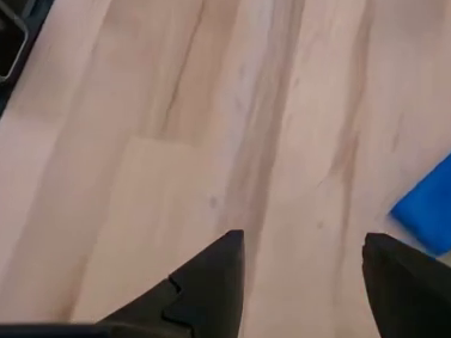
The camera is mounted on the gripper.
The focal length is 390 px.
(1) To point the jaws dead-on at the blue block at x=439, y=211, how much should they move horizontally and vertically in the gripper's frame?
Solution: 7.9 cm to the right and 2.9 cm down
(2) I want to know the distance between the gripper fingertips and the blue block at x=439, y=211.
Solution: 11.9 cm
